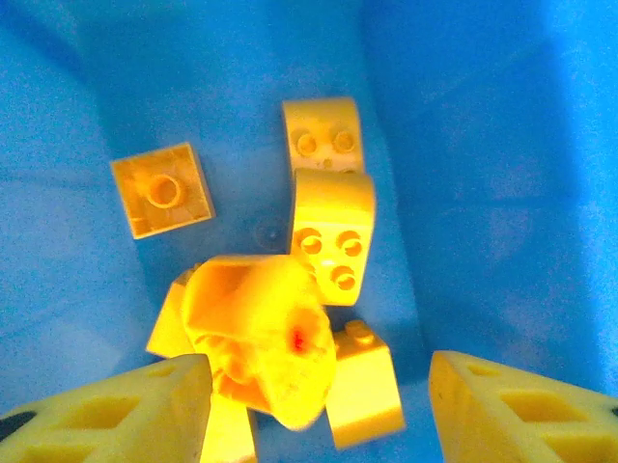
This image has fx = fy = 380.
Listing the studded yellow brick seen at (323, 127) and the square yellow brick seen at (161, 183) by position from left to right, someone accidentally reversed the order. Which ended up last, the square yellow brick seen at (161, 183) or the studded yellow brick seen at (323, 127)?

the square yellow brick

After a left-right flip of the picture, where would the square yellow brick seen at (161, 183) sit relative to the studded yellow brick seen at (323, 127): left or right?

right

